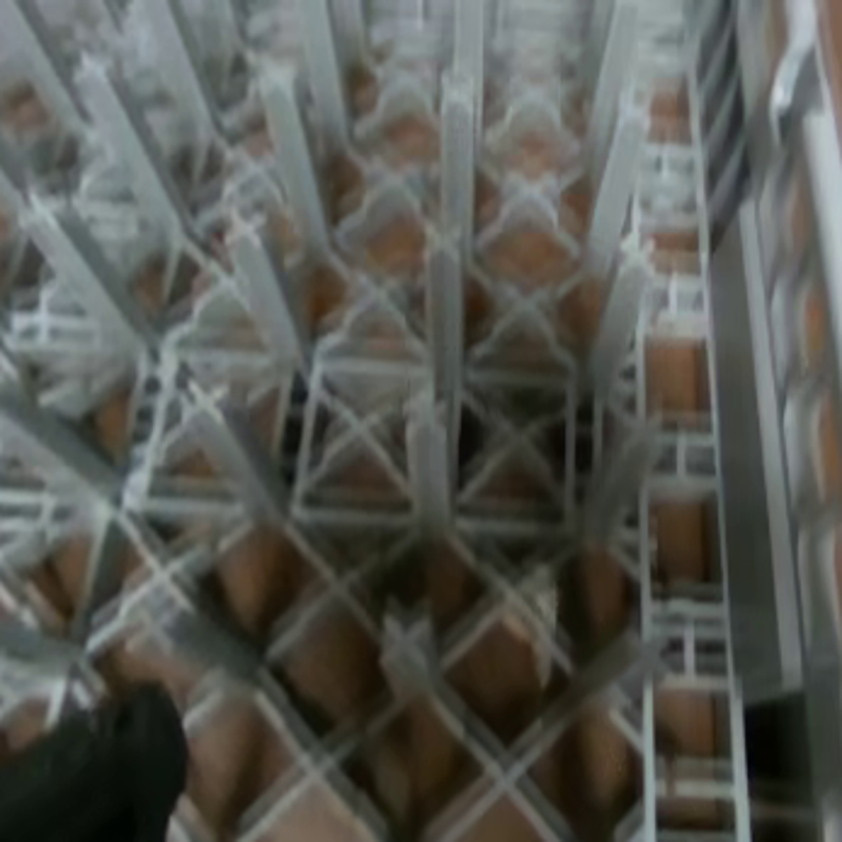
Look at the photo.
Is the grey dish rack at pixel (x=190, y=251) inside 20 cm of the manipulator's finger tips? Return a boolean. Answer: False
